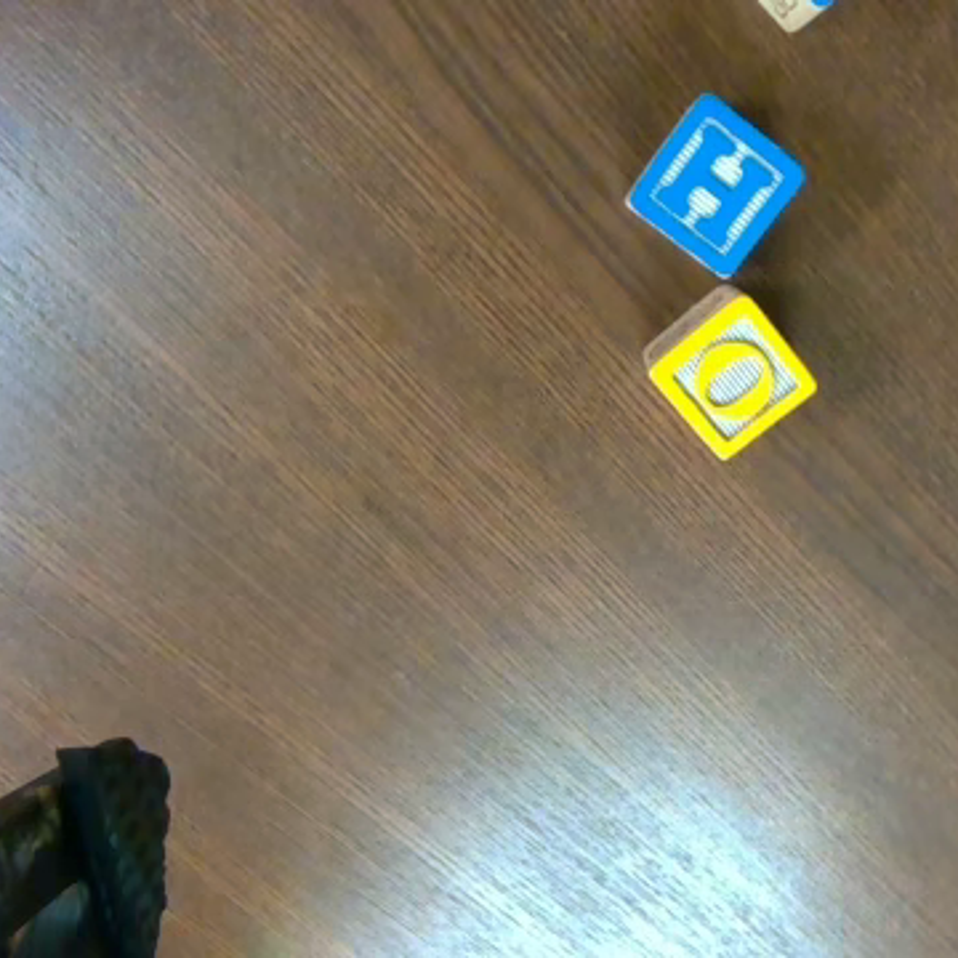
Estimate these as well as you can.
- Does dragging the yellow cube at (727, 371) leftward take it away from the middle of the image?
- no
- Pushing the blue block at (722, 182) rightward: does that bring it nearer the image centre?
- no
